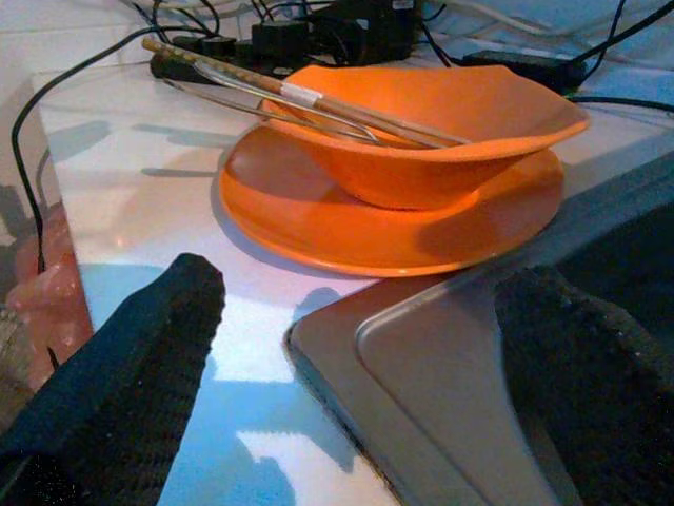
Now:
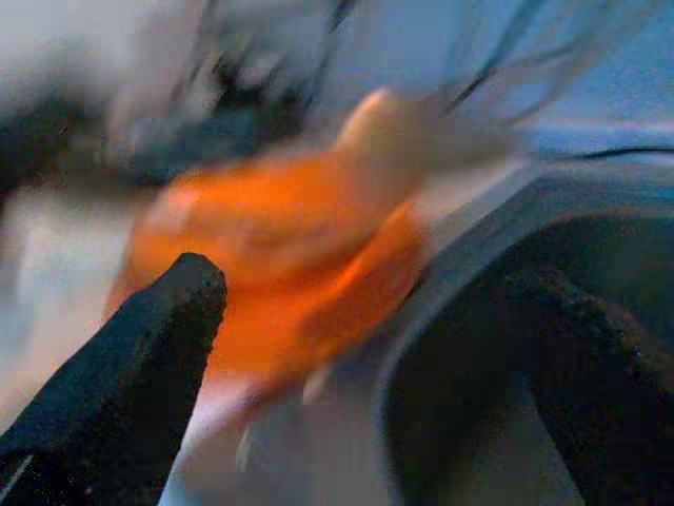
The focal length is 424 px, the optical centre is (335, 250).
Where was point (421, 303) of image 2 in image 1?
[546, 244]
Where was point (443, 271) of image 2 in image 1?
[571, 218]
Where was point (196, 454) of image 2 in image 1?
[308, 335]
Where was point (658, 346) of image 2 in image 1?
on the gripper
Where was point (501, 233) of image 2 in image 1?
[640, 193]
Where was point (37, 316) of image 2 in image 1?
[147, 181]
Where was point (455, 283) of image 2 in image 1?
[584, 233]
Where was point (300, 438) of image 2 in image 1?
[414, 344]
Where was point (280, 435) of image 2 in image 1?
[393, 337]
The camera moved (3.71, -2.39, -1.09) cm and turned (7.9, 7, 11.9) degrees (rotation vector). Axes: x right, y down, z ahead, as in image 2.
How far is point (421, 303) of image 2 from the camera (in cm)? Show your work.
Same point in image 1: (546, 244)
Lens distortion: small
Corrected for the turn = (546, 244) rotated by (-7.9, -7, -11.9) degrees = (486, 265)
Parallax in x = 486 - 421 = 65 px
Pixels from centre = 486 - 335 = 151 px
Depth = (focal length * move right - pixels from centre * move ahead) / parallax = (424 * 3.71 - 151 * (-1.09)) / 65 = (1573.04 - (-164.59)) / 65 = 1737.63 / 65 = 26.7 cm
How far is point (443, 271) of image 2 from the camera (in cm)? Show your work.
Same point in image 1: (571, 218)
Lens distortion: small
Corrected for the turn = (571, 218) rotated by (-7.9, -7, -11.9) degrees = (501, 237)
Parallax in x = 501 - 443 = 58 px
Pixels from centre = 501 - 335 = 166 px
Depth = (focal length * move right - pixels from centre * move ahead) / parallax = (424 * 3.71 - 166 * (-1.09)) / 58 = (1573.04 - (-180.94)) / 58 = 1753.98 / 58 = 30.2 cm
